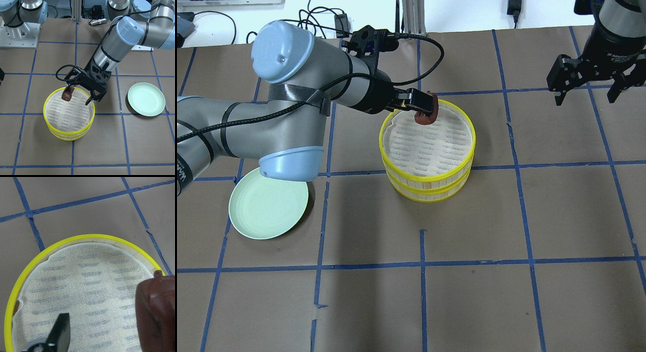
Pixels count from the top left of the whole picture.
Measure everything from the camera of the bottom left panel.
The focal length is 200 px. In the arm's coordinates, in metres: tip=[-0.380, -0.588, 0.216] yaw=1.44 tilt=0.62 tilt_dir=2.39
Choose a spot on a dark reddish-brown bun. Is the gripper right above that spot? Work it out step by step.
Dark reddish-brown bun: pixel (162, 308)
Spot straight below the gripper: (80, 324)
Gap right in the picture: about 0.018 m
Gap up in the picture: about 0.006 m
Picture right, in the arm's axes = (cos(yaw), sin(yaw)) = (cos(1.44), sin(1.44)) = (0.130, 0.991)
Picture up, in the arm's axes = (-sin(yaw), cos(yaw)) = (-0.991, 0.130)
Move = gap right * picture right + gap up * picture up = 0.018 * (0.130, 0.991) + 0.006 * (-0.991, 0.130) = (-0.004, 0.019) m
Goal = tip + move = (-0.380, -0.588) + (-0.004, 0.019) = (-0.384, -0.569) m
Length of the move = sqrt((-0.004)^2 + 0.019^2) = 0.019 m
Lined up (within 0.02 m)? 0.019 < 0.02, so yes
